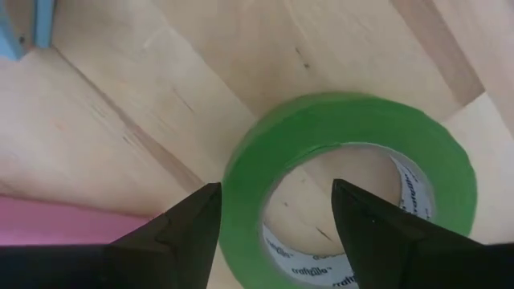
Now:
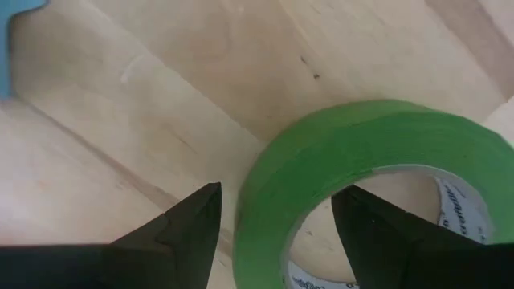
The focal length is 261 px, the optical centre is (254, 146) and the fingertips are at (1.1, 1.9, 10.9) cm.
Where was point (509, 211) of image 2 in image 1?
[450, 196]
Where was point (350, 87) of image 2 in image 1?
[334, 79]
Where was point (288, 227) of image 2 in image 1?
[264, 189]
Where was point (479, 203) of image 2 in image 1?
[427, 187]
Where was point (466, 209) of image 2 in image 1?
[418, 193]
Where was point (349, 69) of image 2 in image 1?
[335, 63]
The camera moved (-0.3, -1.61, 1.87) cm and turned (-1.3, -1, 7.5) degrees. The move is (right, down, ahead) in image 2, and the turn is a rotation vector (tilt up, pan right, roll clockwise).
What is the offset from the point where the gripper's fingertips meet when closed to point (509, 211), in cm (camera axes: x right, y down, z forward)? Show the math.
Same point in image 1: (450, 196)
Lens distortion: small
With the camera's turn undone = (450, 196) rotated by (1.3, 1, -7.5) degrees = (461, 164)
Shift in x = 461 - 509 = -48 px
Pixels from centre = 461 - 254 = 207 px
Depth = (focal length * move right - pixels from centre * move ahead) / shift = (261 * (-0.3) - 207 * 1.87) / (-48) = (-78.3 - 387.09) / (-48) = -465.39 / (-48) = 9.7 cm
Right of the camera ~ 9.6 cm
Down from the camera ~ 2.5 cm
Offset = (right, down, depth) - fingertips = (9.6, 2.5, 9.7) - (1.1, 1.9, 10.9) = (8.5, 0.6, -1.2) cm
Would the fingertips close on that exact spot? no
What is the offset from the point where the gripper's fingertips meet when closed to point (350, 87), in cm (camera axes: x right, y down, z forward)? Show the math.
Same point in image 1: (334, 79)
Lens distortion: small
With the camera's turn undone = (334, 79) rotated by (1.3, 1, -7.5) degrees = (330, 62)
Shift in y = 62 - 87 = -25 px
Pixels from centre = 62 - 146 = -84 px
Depth = (focal length * move down - pixels from centre * move ahead) / shift = (261 * (-1.61) - (-84) * 1.87) / (-25) = (-420.21 - (-157.08)) / (-25) = -263.13 / (-25) = 10.5 cm
Right of the camera = (x - centre x) * depth / focal length = (350 - 254) * 10.5 / 261 = 3.9 cm
Down from the camera = (y - centre y) * depth / focal length = (87 - 146) * 10.5 / 261 = -2.4 cm
Offset = (right, down, depth) - fingertips = (3.9, -2.4, 10.5) - (1.1, 1.9, 10.9) = (2.8, -4.3, -0.4) cm
Would the fingertips close on that exact spot? no
